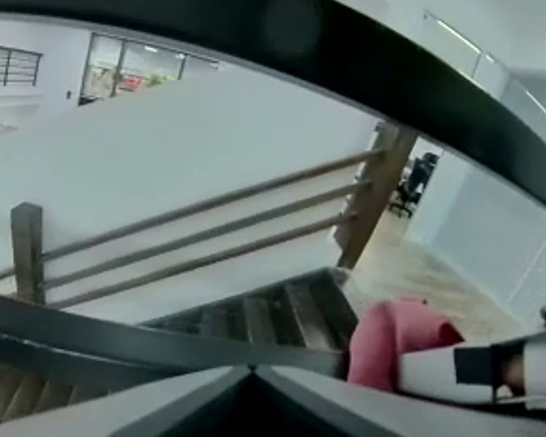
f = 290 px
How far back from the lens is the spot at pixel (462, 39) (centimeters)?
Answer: 242.3 centimeters
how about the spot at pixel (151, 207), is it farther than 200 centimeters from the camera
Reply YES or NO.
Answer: NO
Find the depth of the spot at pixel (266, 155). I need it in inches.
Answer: 59.4 inches
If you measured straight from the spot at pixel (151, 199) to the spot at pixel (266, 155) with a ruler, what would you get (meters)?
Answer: 0.663 meters
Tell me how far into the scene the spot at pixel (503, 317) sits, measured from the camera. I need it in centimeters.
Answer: 203.0 centimeters
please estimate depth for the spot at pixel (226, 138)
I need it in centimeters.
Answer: 144.6 centimeters
